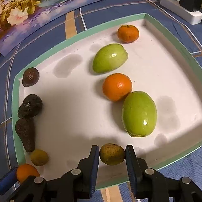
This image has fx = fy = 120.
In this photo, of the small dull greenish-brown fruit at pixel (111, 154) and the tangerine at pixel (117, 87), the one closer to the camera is the small dull greenish-brown fruit.
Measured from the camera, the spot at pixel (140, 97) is 12cm away.
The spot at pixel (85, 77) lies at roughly 19cm from the camera.
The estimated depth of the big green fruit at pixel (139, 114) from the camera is 11cm.
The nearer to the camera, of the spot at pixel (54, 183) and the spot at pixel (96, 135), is the spot at pixel (54, 183).
